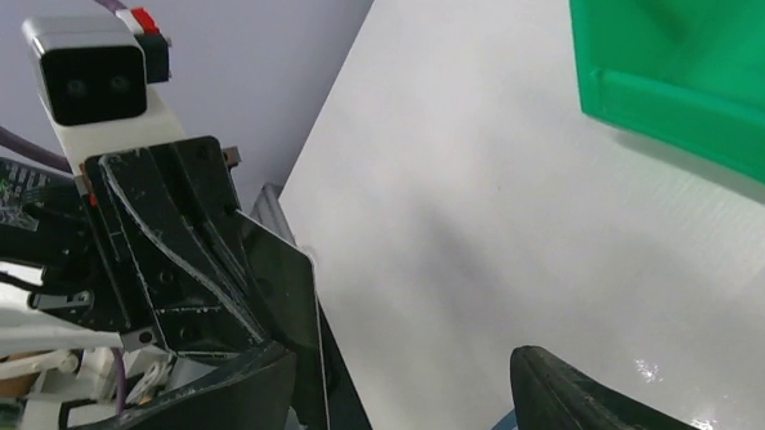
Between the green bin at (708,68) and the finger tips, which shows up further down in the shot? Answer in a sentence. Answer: The finger tips are further down in the shot.
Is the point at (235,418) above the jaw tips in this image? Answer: No.
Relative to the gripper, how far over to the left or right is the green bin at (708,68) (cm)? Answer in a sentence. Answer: The side-to-side move that centers the gripper on the green bin at (708,68) is 14.9 centimeters to the right.
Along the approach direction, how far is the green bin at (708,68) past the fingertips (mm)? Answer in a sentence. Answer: The forward distance from the fingertips along the gripper's pointing direction to the green bin at (708,68) is 159 millimeters.
